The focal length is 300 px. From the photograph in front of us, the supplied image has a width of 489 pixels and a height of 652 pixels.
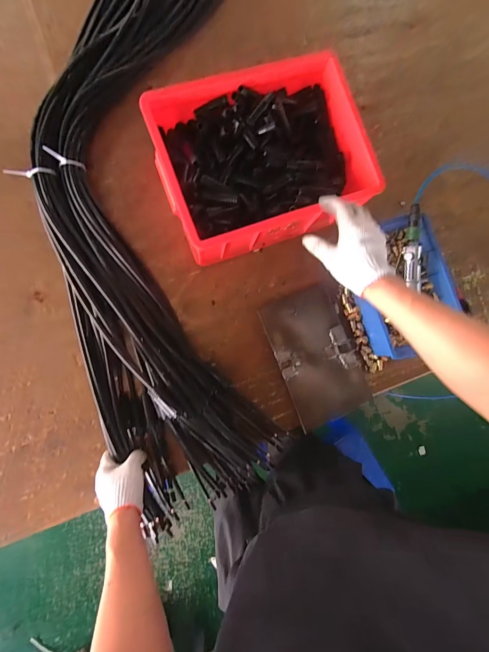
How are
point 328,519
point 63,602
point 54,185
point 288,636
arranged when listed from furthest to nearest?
point 63,602 > point 54,185 > point 328,519 > point 288,636

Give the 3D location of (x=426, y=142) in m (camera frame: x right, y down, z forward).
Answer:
(0.487, -0.492, 0.806)

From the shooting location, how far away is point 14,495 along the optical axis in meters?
0.608

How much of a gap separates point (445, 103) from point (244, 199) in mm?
671

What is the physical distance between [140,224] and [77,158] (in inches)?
6.98

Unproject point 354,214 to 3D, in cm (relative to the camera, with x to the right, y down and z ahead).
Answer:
(17.0, -17.3, 46.6)

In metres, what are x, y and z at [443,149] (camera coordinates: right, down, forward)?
(0.539, -0.479, 0.816)

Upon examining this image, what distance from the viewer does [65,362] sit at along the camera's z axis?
622 mm

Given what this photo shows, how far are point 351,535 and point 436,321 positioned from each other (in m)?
0.282

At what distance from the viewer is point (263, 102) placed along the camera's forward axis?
59.5cm

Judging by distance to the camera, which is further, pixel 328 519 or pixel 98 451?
pixel 98 451

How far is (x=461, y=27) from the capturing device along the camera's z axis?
84.8cm

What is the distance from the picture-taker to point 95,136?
0.653 meters

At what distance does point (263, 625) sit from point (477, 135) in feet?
3.801

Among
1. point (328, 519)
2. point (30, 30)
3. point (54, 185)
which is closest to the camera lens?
point (328, 519)

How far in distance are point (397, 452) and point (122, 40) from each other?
186.5 cm

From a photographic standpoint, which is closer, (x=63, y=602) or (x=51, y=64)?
(x=51, y=64)

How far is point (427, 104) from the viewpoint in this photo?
80.4cm

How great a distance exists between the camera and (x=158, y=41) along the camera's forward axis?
0.676 metres

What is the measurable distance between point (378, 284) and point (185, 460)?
1.719 feet

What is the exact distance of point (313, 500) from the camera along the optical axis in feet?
1.756

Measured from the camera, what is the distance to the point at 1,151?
2.063 ft
